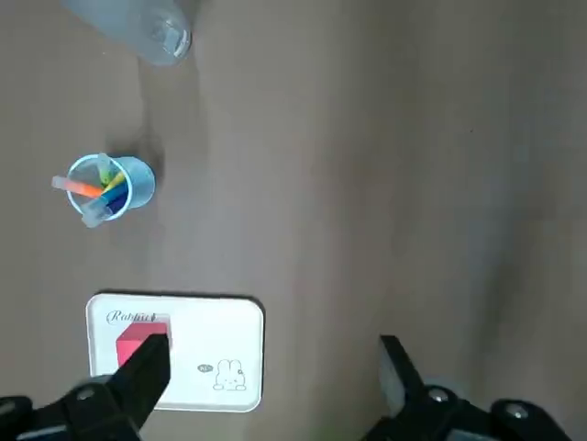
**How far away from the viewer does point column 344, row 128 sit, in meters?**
0.566 m

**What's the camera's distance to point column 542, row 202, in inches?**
23.3 in

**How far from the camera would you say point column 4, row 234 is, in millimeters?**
590 mm

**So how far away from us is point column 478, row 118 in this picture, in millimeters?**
566 mm

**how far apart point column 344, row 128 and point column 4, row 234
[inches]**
23.3 in

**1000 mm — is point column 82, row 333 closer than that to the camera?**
yes

